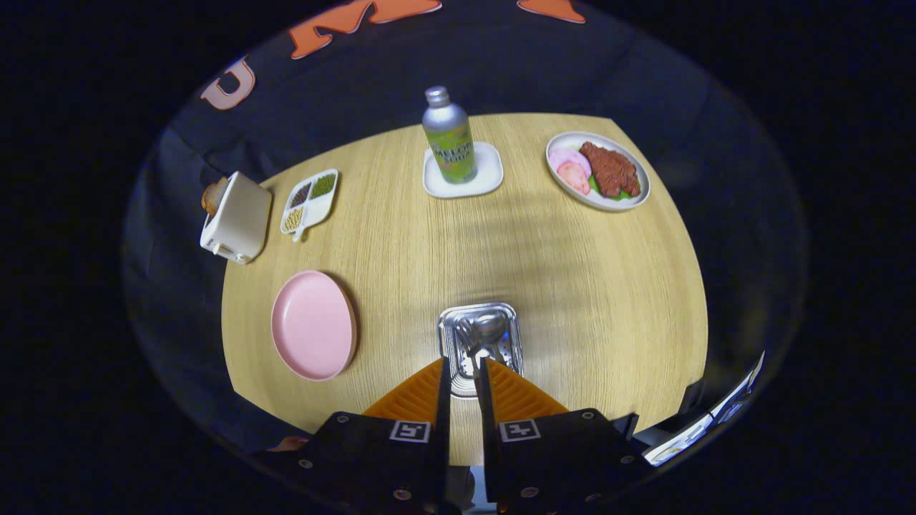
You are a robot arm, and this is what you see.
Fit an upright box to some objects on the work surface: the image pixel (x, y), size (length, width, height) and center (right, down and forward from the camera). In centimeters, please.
pink plate: [313, 330]; [21.6, 20.0, 1.8]; [-26.0, 13.4, 32.8] cm

